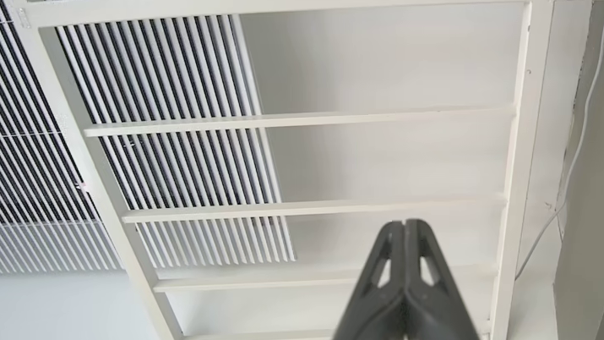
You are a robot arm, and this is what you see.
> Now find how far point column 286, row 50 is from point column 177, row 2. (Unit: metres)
Best guess: 0.310 m.
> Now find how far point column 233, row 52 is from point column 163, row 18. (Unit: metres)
Best guess: 0.129 m.
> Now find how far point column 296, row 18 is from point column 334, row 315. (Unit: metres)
Best guess: 0.741 m.
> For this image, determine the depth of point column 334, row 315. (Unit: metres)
Looks like 1.091 m.
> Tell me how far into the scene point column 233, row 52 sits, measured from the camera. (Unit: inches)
33.1 in, roughly.
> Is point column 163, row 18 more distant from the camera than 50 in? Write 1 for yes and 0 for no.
0
